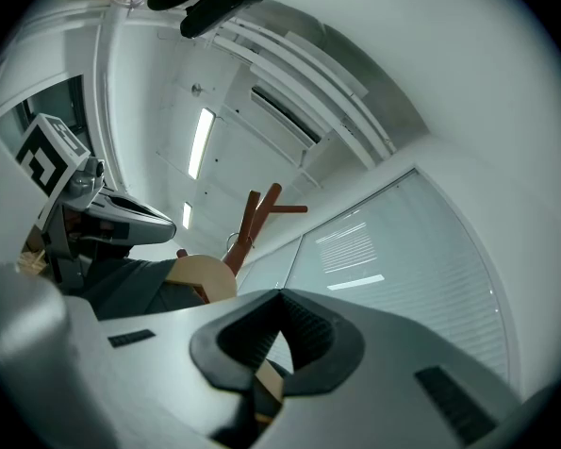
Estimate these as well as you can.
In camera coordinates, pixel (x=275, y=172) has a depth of 1.8 m.
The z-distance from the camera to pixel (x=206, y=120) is 1.3 m.
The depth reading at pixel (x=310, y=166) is 1.7 m.
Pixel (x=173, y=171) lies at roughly 2.2 m from the camera.
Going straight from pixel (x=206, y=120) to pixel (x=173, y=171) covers 1.5 m.
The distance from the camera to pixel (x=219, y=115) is 1.4 m.
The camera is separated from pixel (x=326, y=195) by 1.4 m.
